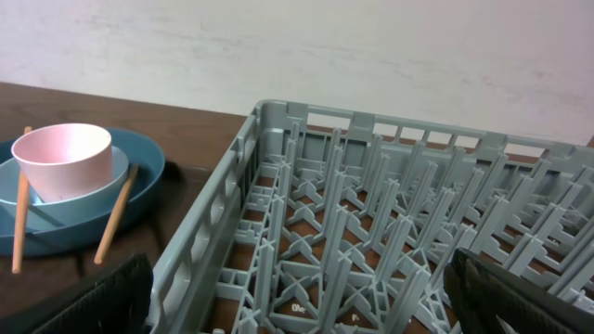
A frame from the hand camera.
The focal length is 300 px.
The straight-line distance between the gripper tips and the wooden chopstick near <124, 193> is 24.9 centimeters.
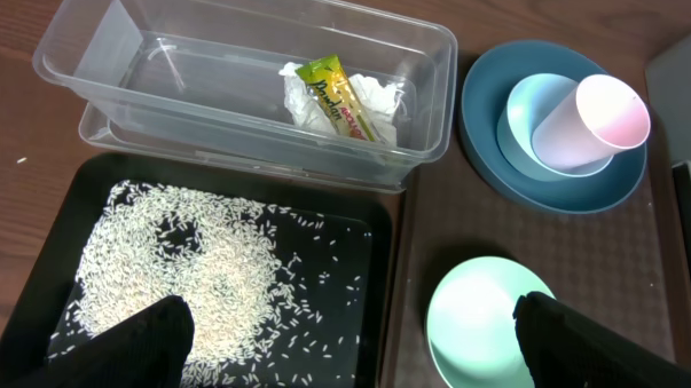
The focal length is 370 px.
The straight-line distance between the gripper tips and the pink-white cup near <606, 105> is 37.2 centimeters.
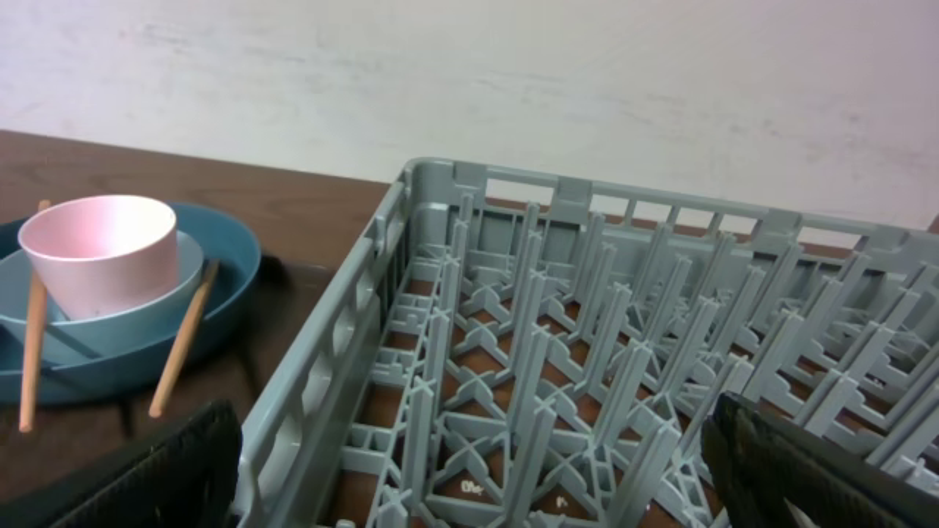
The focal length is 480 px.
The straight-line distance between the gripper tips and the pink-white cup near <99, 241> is 31.0 centimeters.
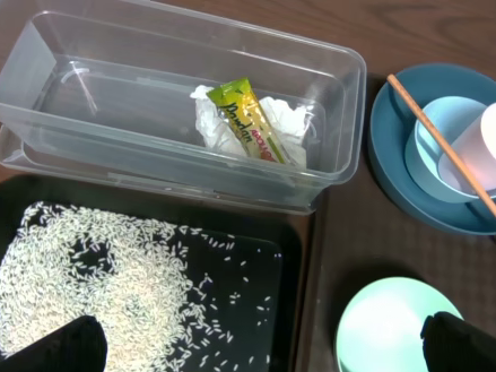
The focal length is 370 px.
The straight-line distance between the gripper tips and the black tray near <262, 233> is 26.1 centimeters.
